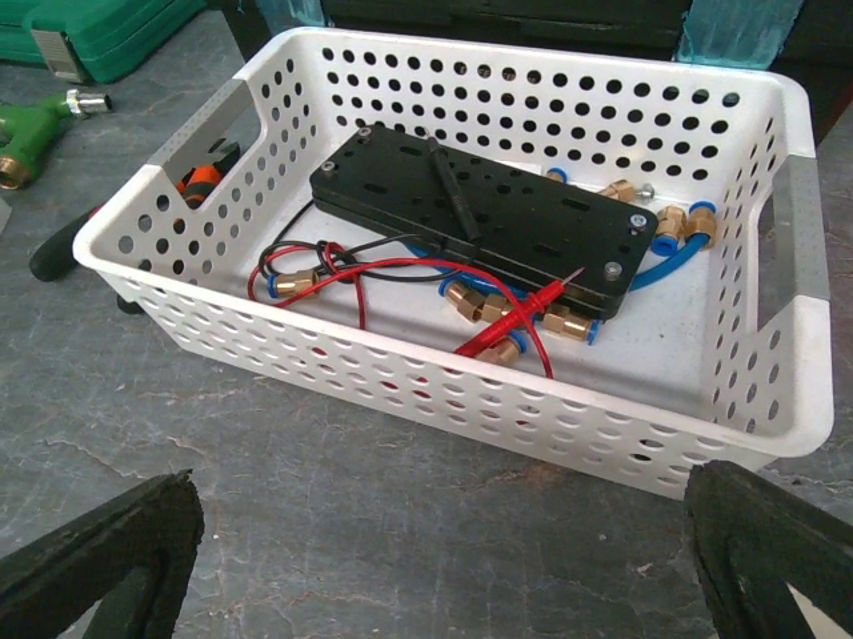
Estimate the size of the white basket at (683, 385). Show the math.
True size ≈ 29.3 cm
Edge pixels: (92, 221), (826, 295)
Size in pixels = √((826 − 92)² + (295 − 221)²) = 738 px
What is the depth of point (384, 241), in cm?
29.8
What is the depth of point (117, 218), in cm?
23.1
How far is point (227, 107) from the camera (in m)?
0.280
